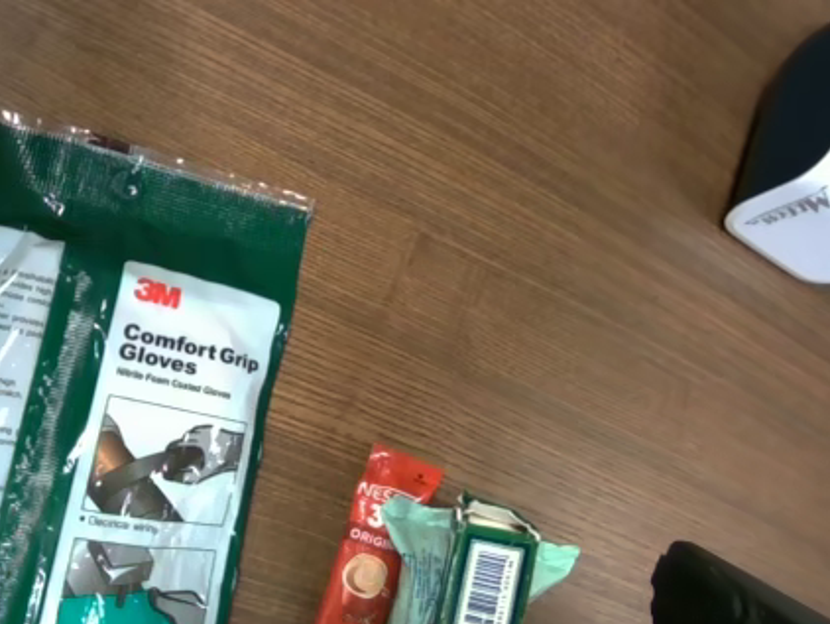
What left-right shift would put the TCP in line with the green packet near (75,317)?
left 8.4 centimeters

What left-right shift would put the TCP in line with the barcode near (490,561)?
right 5.2 centimeters

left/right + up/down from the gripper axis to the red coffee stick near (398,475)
right 2.8 centimeters and down 8.3 centimeters

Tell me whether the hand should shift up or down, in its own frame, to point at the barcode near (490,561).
down

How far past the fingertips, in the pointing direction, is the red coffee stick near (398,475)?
13.8 centimeters

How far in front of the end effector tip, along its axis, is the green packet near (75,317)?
12.5 centimeters

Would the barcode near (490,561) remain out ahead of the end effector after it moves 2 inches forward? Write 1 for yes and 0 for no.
1

